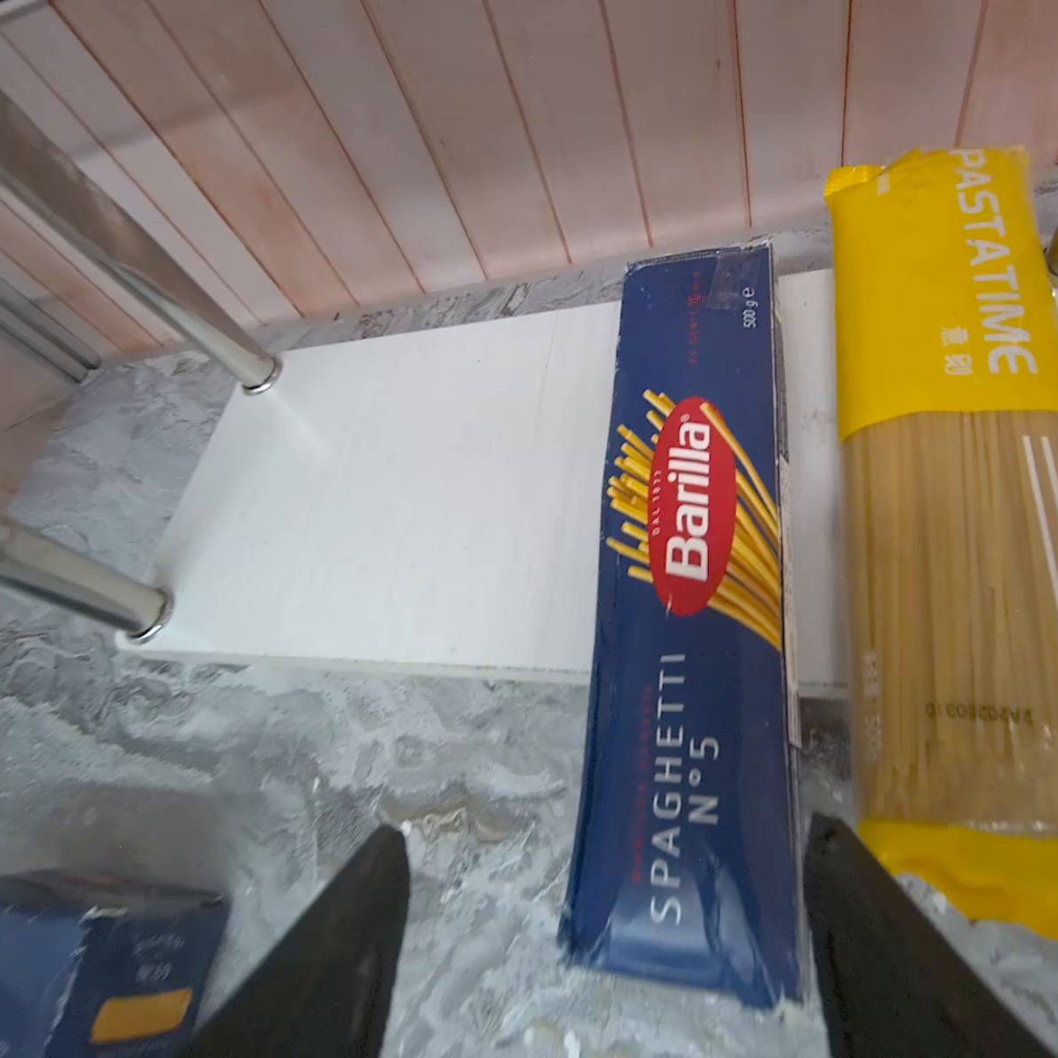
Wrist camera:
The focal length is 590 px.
Depth estimate for the dark blue Barilla box at (x=692, y=596), please.
20.3 centimeters.

Give me the longest visible dimension of the dark blue Barilla box at (x=692, y=596).
27.1 centimeters.

How much distance separates the camera from the yellow PASTATIME bag at (x=981, y=549)?
19.3 centimeters.

Grasp planning: width of the dark blue Barilla box at (x=692, y=596)?
6.7 centimeters.

